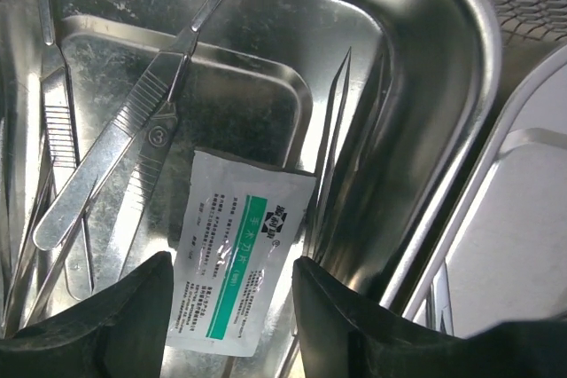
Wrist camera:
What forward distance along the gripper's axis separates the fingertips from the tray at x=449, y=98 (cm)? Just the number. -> 1
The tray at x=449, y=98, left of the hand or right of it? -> right
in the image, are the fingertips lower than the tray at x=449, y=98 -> yes
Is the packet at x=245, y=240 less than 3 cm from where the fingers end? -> yes
